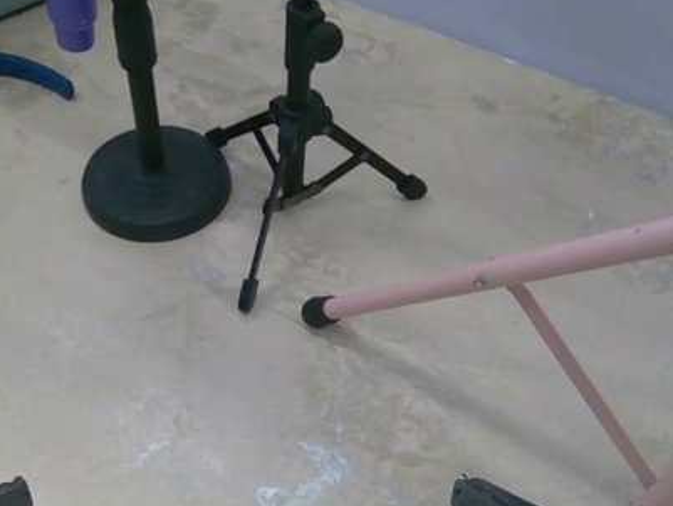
Query: Estimate the extra distance from the camera to the spot at column 156, row 214 compared with the spot at column 291, row 34. Tell me briefly.
Result: Around 0.080 m, I think.
Query: The spot at column 116, row 385 is how far from the camera? Answer in a sentence.
Result: The depth is 0.429 m.
Query: Tell me how far it is between the spot at column 116, row 385 and the spot at column 156, row 214. Answer in a sentence.
Result: It comes to 0.130 m.
Query: Give me the depth of the spot at column 581, row 202. Tell me briefly.
Result: About 0.563 m from the camera.
Query: what depth is the spot at column 351, row 138 at
Answer in a sentence.
Result: The camera is 0.496 m from the spot at column 351, row 138.
